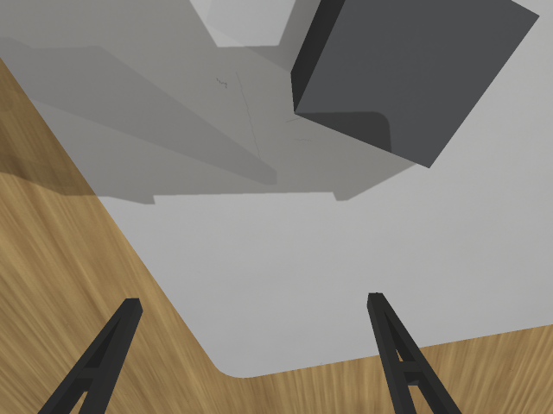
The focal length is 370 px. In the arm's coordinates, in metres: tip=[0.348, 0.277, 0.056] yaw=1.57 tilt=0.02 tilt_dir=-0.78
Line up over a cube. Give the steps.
Cube: at (403, 68)
Going straight down, the gripper lands at: (261, 208)
Gap right in the picture ≈ 0.037 m
Gap up in the picture ≈ 0.064 m
Picture right, in the arm's axes = (cos(yaw), sin(yaw)) = (cos(1.57), sin(1.57)) = (0.001, 1.000)
Picture up, in the arm's axes = (-sin(yaw), cos(yaw)) = (-1.000, 0.001)
Move = gap right × picture right + gap up × picture up = 0.037 × (0.001, 1.000) + 0.064 × (-1.000, 0.001) = (-0.064, 0.037) m
New position = tip + move = (0.348, 0.277) + (-0.064, 0.037) = (0.284, 0.314) m
Length of the move = √((-0.064)² + 0.037²) = 0.074 m
Already lined up (within 0.02 m)? 0.074 ≥ 0.02, so no
